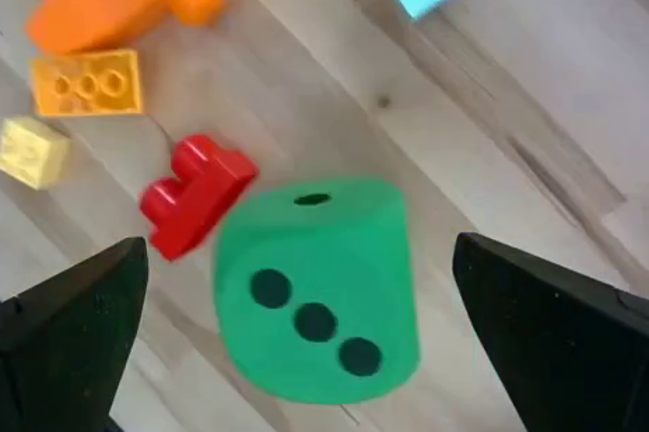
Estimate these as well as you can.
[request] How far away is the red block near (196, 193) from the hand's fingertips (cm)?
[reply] 13.0cm
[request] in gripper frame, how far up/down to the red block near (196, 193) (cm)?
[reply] 3.0cm down
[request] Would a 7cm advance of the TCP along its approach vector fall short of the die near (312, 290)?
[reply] no
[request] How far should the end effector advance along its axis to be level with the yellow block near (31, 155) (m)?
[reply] 0.156m
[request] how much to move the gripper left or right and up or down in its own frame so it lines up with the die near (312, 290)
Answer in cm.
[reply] 0.6cm to the right / 4.3cm down
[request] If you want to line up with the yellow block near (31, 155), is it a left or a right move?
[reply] left
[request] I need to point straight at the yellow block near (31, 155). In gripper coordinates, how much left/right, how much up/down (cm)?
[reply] 14.8cm to the left / 2.2cm down
